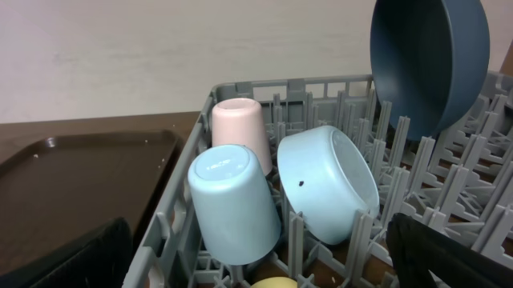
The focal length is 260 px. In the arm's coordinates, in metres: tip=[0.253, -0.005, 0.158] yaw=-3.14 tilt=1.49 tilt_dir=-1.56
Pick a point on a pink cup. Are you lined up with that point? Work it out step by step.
Pink cup: at (237, 117)
Where the gripper would land if lowered vertically: below the picture
Gap right in the picture ≈ -0.022 m
Gap up in the picture ≈ 0.189 m
Picture right, in the arm's axes = (cos(yaw), sin(yaw)) = (cos(-3.14), sin(-3.14)) = (-1.000, -0.002)
Picture up, in the arm's axes = (-sin(yaw), cos(yaw)) = (0.002, -1.000)
Move = gap right · picture right + gap up · picture up = -0.022 · (-1.000, -0.002) + 0.189 · (0.002, -1.000) = (0.022, -0.189) m
Goal = tip + move = (0.253, -0.005) + (0.022, -0.189) = (0.275, -0.194) m
Length of the move = √(0.022² + (-0.189)²) = 0.190 m
Lined up (within 0.02 m)? 0.190 ≥ 0.02, so no
